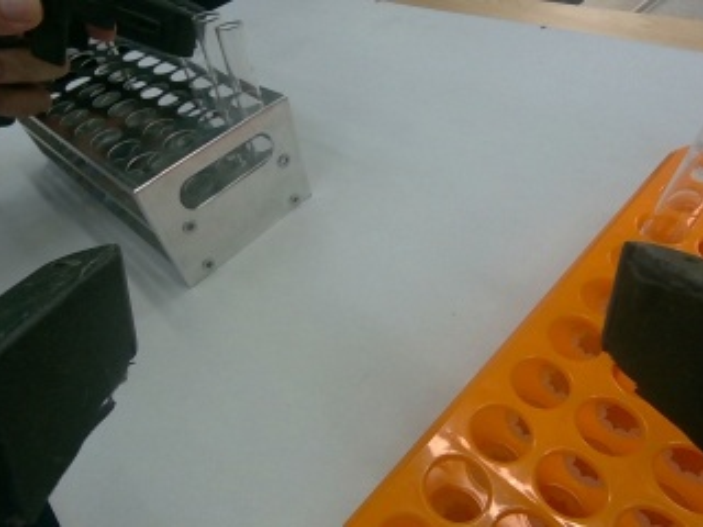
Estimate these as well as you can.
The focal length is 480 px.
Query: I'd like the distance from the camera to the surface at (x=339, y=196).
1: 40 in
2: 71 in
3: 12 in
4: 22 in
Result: 3
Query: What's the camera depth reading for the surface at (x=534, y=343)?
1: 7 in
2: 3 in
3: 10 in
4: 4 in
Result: 1
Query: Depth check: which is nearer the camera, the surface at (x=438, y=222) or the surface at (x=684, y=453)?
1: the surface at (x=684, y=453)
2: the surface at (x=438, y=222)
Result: 1
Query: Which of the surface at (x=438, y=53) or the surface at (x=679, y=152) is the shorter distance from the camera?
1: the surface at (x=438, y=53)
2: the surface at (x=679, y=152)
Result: 2
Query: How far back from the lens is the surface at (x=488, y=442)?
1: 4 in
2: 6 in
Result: 2
